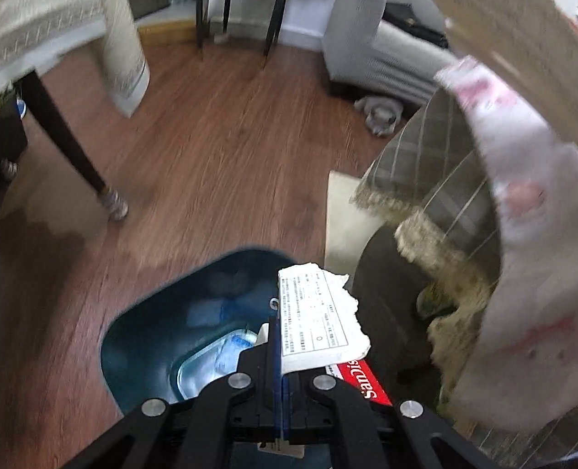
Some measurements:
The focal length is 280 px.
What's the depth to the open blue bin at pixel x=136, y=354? 27.5cm
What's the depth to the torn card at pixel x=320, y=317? 10.7cm
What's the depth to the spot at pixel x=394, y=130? 101.5cm
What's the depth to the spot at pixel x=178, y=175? 68.4cm
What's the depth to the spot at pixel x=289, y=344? 9.5cm
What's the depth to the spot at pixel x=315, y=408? 6.8cm
